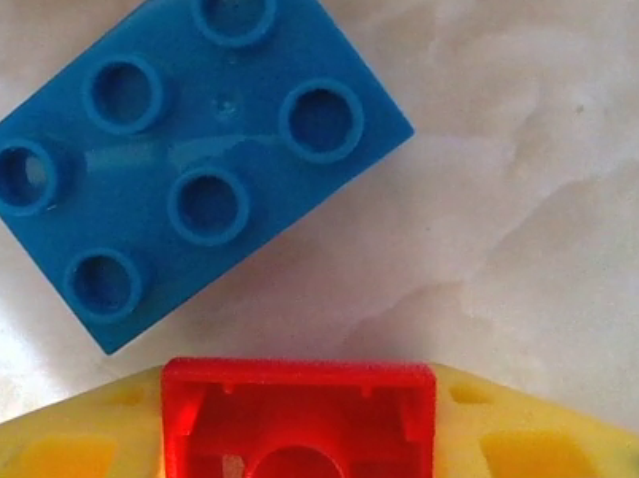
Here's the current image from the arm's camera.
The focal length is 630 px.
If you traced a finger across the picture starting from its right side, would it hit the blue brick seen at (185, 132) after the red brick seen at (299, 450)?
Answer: yes
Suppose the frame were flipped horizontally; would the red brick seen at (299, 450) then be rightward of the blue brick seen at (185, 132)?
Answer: no
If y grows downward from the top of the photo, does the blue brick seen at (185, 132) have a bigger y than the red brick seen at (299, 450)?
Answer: no
